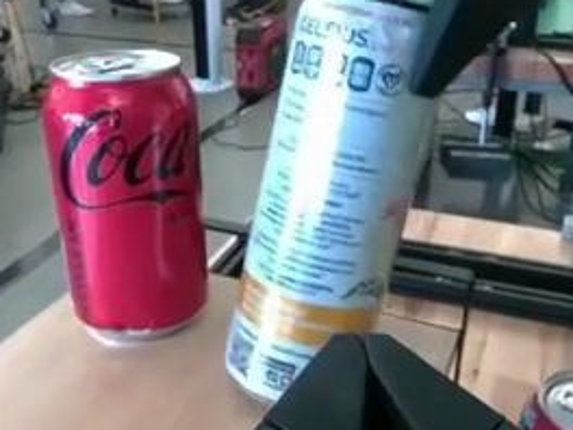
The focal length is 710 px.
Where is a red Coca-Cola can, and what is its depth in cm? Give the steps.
Pixel: (118, 105)
Edges: (58, 200), (201, 190)
Size in pixels = sqrt((201 - 58)**2 + (200 - 190)**2) = 143 px
Physical size ~ 6.1 cm
Depth = focal length * physical size / size in pixels = 710 * 6.1 / 143 = 30.3 cm
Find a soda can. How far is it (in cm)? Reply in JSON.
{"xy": [350, 133], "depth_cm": 24.3}
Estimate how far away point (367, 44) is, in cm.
23.2
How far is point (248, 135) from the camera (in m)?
3.544
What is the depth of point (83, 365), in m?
0.317
